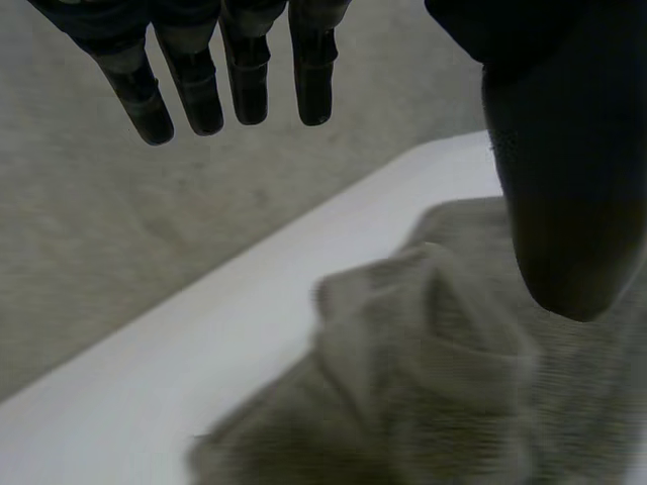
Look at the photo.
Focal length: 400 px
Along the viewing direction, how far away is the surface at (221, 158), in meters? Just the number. 0.675
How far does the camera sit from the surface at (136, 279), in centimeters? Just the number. 60.6
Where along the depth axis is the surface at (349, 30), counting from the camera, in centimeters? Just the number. 81.5
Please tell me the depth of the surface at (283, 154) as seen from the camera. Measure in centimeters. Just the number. 74.3
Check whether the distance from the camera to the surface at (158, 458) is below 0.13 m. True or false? False.
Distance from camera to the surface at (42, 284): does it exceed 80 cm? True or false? False.
